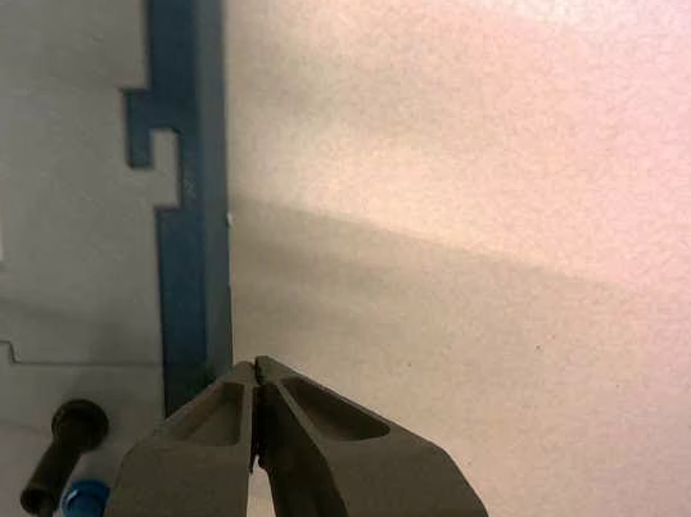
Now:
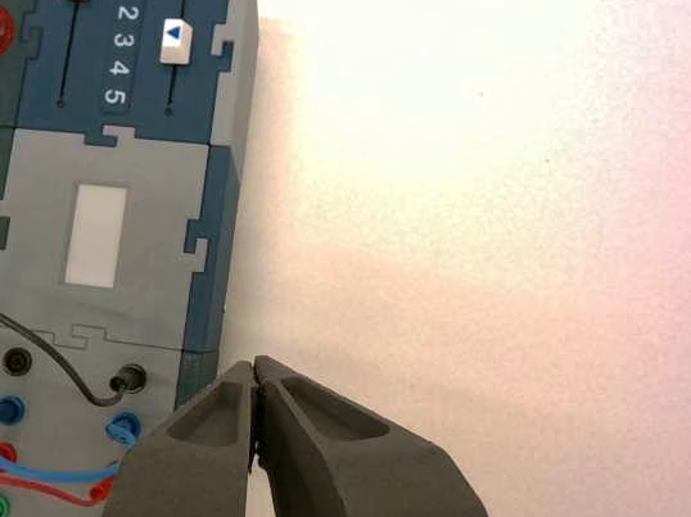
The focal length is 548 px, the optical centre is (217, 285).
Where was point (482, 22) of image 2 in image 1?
out of view
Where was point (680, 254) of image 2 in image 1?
out of view
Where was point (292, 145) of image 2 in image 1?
out of view
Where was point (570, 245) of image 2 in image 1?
out of view
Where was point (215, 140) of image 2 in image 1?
out of view
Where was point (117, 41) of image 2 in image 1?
out of view
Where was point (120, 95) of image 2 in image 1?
out of view
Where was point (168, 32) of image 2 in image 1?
out of view
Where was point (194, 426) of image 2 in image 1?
on the gripper
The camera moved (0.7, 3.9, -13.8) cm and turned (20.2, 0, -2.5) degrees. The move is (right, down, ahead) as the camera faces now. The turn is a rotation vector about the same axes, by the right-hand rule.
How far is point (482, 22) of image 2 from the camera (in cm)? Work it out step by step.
Same point in image 1: out of view, so can't triangulate
Depth ~ 33.6 cm
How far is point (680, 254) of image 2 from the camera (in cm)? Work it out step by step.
Same point in image 1: out of view, so can't triangulate
Depth ~ 31.2 cm
